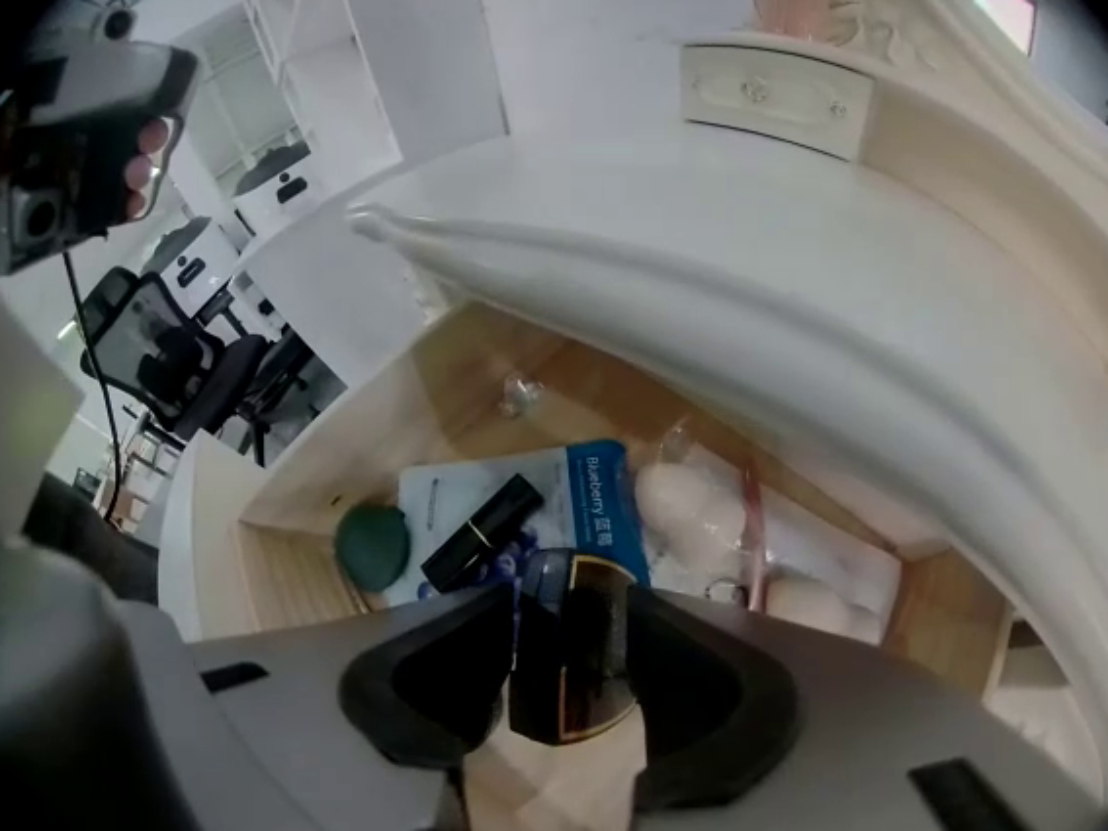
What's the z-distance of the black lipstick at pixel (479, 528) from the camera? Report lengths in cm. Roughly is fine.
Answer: ~14 cm
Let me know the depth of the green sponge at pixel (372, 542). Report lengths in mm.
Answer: ~152 mm
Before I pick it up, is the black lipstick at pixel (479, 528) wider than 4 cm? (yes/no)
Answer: no
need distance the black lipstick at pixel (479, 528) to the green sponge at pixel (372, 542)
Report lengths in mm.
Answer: ~73 mm
